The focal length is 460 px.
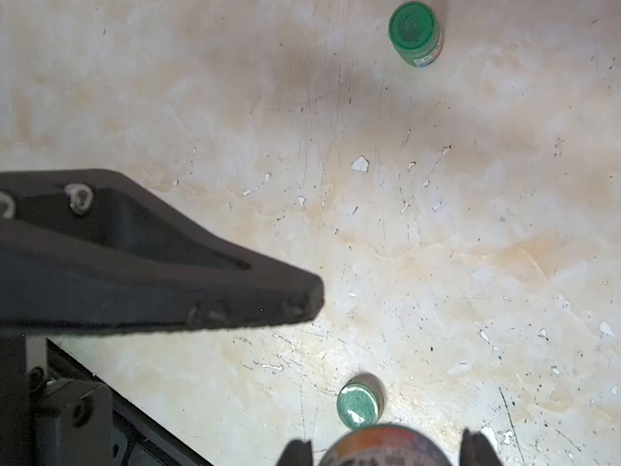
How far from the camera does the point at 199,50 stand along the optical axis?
412 mm

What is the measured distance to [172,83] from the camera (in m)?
0.42

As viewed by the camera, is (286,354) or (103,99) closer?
(286,354)

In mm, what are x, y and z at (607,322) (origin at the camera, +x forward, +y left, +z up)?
(278, -194, -54)

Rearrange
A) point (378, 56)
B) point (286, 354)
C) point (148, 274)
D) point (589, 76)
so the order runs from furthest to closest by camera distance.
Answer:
point (286, 354)
point (378, 56)
point (589, 76)
point (148, 274)

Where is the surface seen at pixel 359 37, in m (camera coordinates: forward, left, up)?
(0.349, -0.039, 0.143)

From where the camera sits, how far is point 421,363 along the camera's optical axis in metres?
0.33

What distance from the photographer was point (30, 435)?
144mm

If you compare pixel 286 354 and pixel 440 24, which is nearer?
pixel 440 24

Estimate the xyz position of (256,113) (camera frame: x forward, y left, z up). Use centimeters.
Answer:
(38.9, 4.2, 9.3)

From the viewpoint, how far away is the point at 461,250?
0.32 meters

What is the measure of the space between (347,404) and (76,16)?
0.42 metres

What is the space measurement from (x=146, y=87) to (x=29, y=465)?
0.35m

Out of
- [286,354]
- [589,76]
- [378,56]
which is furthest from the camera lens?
[286,354]

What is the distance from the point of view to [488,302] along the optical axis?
0.31 m

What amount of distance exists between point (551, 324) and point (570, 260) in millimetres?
42

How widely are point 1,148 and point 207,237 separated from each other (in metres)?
0.50

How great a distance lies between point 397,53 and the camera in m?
0.34

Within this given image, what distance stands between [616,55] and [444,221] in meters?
0.15

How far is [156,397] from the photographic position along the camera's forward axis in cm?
43.2

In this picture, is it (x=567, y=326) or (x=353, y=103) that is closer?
(x=567, y=326)

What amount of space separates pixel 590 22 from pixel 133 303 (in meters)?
0.32

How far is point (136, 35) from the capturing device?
441 mm
